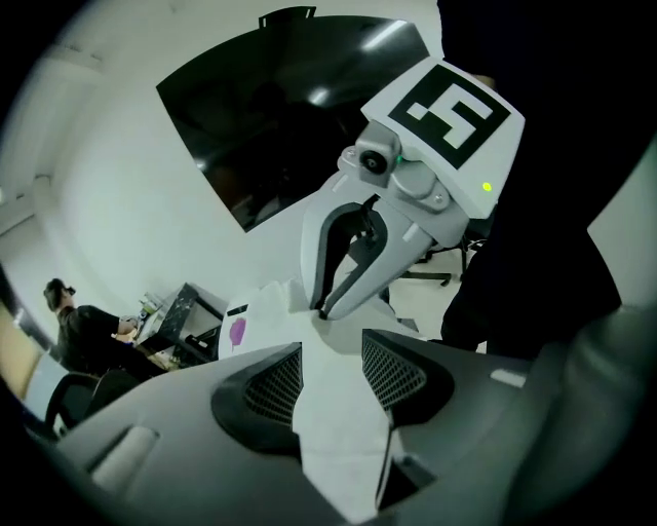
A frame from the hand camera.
farther of the spot at pixel 463,176 and the spot at pixel 213,195 ... the spot at pixel 213,195
the spot at pixel 341,214 depth estimate ... 124 millimetres
the spot at pixel 443,186 z distance from camera ... 96 millimetres
